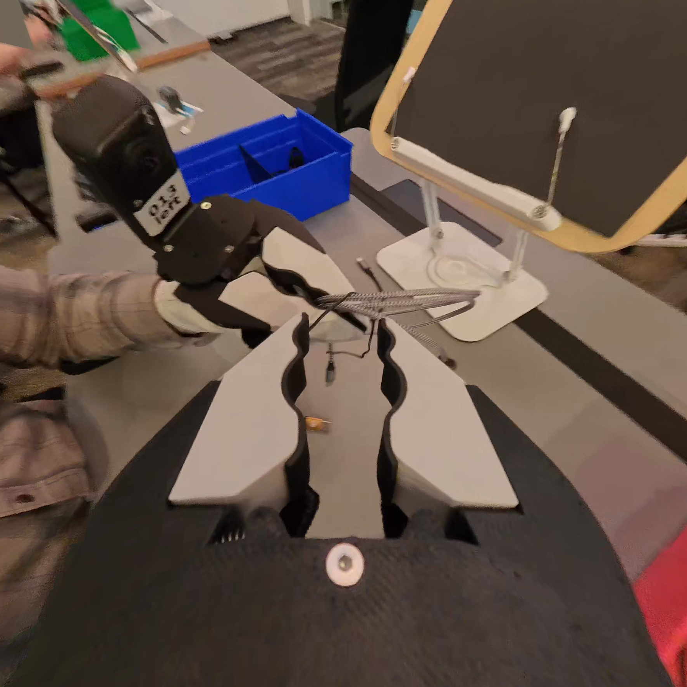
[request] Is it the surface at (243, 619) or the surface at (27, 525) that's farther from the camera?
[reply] The surface at (27, 525) is deeper.
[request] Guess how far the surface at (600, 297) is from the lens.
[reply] 44.2 centimetres, roughly.
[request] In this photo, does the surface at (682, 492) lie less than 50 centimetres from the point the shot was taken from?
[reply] yes
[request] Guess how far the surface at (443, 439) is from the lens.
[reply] Depth: 7.5 centimetres.
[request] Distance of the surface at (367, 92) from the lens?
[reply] Its depth is about 130.0 centimetres.
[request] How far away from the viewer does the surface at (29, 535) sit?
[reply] Estimated at 27.6 centimetres.
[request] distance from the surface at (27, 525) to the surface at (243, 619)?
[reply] ~37.8 centimetres
